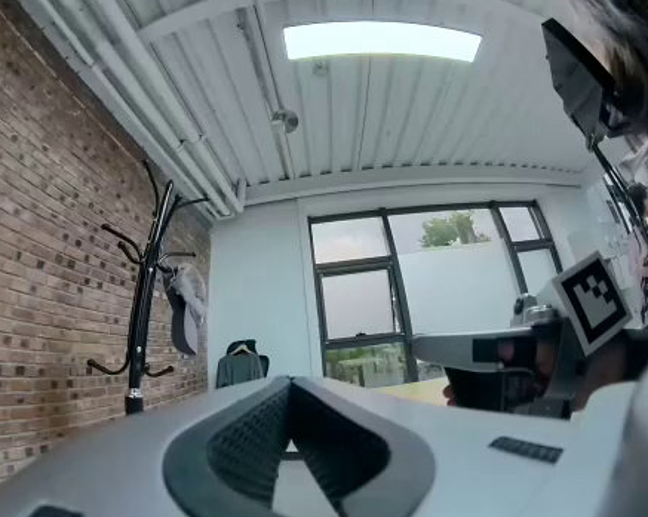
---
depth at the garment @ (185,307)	0.6 m
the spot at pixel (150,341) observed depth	1.2 m
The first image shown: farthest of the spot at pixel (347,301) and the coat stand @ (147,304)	The spot at pixel (347,301)
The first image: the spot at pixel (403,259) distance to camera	2.6 m
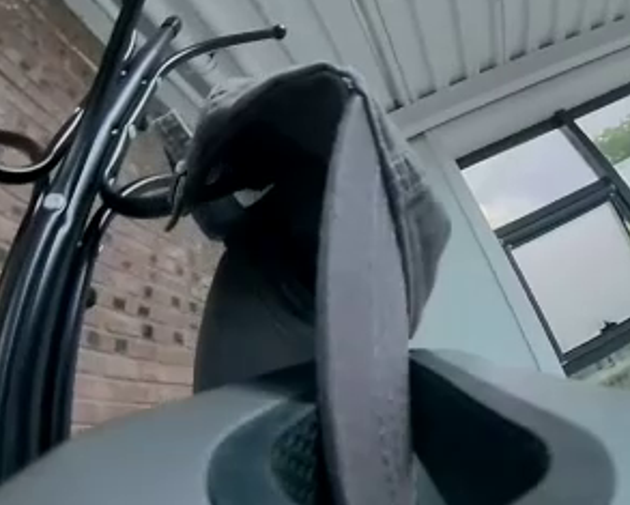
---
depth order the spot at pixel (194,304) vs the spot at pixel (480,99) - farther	The spot at pixel (480,99)
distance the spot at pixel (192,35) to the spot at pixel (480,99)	1.7 m
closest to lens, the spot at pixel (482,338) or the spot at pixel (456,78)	The spot at pixel (482,338)
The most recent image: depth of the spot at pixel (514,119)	1.8 m
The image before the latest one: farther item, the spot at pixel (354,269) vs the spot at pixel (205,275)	The spot at pixel (354,269)
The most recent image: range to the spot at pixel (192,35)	1.1 m
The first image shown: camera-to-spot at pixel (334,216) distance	2.8 m
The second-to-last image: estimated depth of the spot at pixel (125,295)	1.0 m
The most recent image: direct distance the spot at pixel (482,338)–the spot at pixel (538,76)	1.7 m
